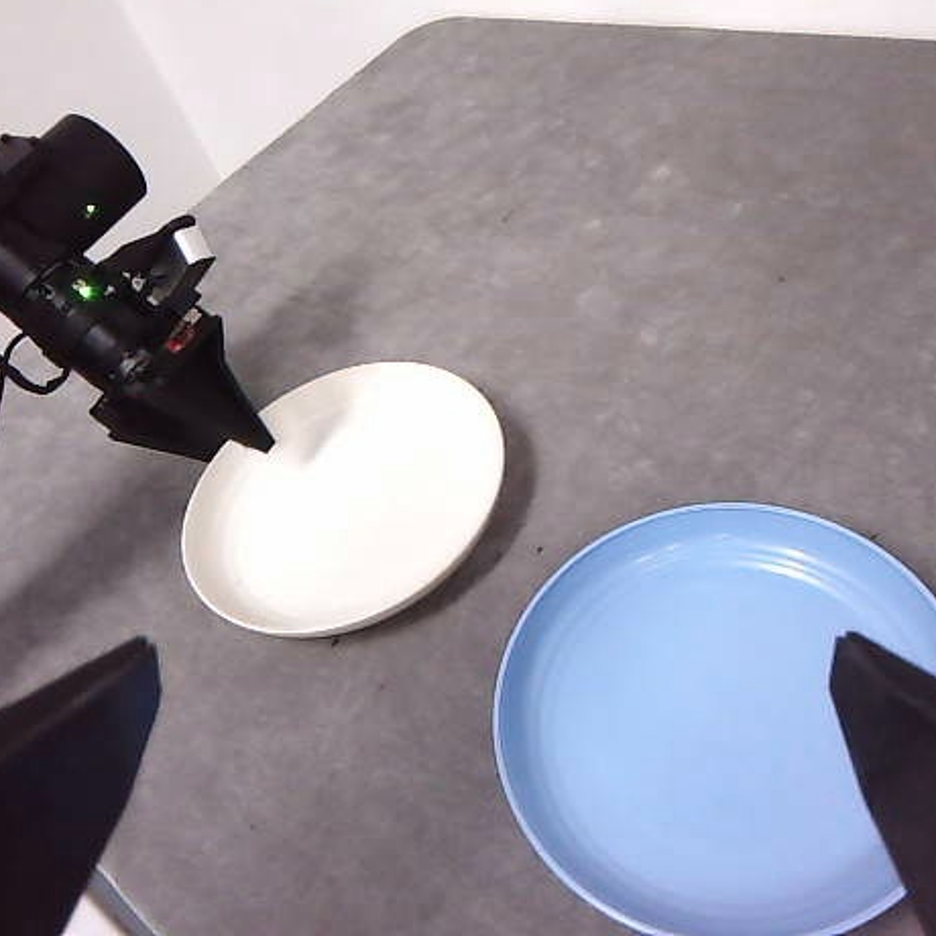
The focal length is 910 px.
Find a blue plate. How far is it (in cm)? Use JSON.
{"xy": [678, 782], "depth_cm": 39.2}
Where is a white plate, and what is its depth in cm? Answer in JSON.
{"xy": [312, 538], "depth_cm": 54.5}
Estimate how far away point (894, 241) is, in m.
0.575
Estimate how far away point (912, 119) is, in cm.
64.9
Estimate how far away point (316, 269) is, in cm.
74.7
